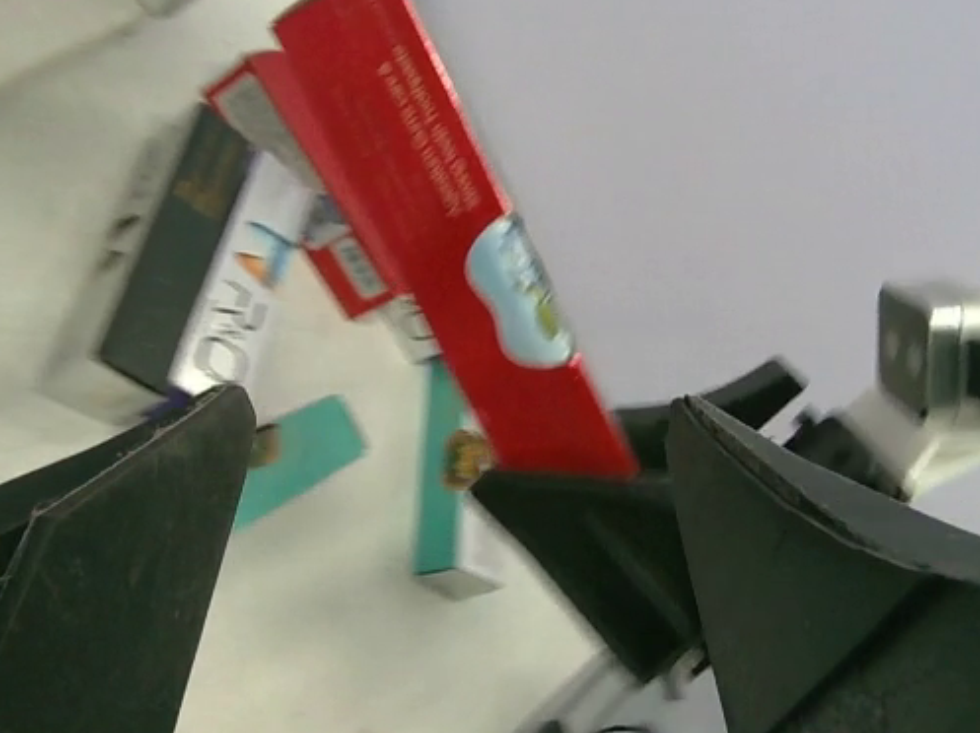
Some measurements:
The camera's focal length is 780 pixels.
### Starting from the red carton seen at x=401, y=164, which way in the image do you go to reach the teal carton seen at x=458, y=558: up or down?
1: down
2: up
1

### Does moving the teal carton seen at x=458, y=558 to where the red carton seen at x=401, y=164 is mean moving it farther from the camera or closer to the camera?
1: farther
2: closer
2

### Does the red carton seen at x=401, y=164 lie to the left of the gripper?
1: No
2: Yes
2

